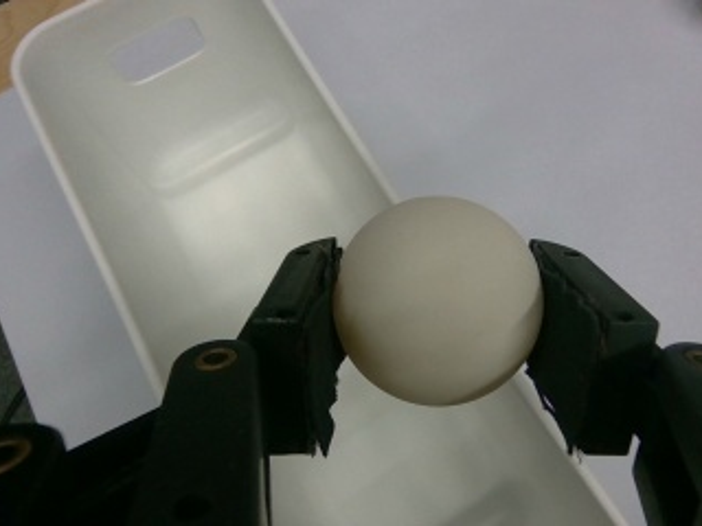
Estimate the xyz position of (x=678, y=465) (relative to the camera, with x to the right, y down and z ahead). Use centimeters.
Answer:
(4.5, 2.8, 6.1)

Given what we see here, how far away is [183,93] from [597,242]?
8.87 inches

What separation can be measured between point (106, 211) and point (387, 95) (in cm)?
16.1

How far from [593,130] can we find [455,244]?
0.218 metres

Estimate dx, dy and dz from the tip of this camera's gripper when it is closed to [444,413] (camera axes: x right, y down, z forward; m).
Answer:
(0.026, 0.063, 0.109)

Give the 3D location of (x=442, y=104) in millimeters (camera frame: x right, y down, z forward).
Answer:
(53, -91, 270)

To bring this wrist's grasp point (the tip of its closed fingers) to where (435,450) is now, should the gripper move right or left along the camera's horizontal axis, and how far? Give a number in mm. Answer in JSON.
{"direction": "right", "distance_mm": 21}

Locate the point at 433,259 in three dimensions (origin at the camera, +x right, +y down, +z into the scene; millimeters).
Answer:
(15, -1, 83)

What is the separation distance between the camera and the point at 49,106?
19.9cm

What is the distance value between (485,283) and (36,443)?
67 millimetres

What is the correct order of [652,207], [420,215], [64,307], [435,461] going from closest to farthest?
[420,215]
[435,461]
[652,207]
[64,307]

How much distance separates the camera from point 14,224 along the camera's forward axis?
0.284 meters

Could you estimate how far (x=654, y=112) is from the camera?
0.253 meters

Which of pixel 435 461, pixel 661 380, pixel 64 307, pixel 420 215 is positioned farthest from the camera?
pixel 64 307

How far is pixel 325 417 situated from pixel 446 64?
0.247 meters

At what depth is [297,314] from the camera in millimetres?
77

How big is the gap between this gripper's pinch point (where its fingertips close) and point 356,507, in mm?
148

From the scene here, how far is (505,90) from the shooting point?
267mm

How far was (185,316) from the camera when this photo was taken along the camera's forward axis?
24.9 centimetres

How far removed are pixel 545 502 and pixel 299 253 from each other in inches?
7.10

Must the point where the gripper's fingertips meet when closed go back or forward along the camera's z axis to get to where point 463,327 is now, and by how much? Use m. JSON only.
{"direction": "back", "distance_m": 0.034}

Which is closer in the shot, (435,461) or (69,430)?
(435,461)

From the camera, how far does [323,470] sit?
223 millimetres

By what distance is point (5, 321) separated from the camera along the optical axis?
10.57 inches

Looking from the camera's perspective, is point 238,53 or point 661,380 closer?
point 661,380

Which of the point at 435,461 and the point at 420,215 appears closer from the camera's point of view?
the point at 420,215

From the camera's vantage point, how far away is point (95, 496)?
0.212 feet
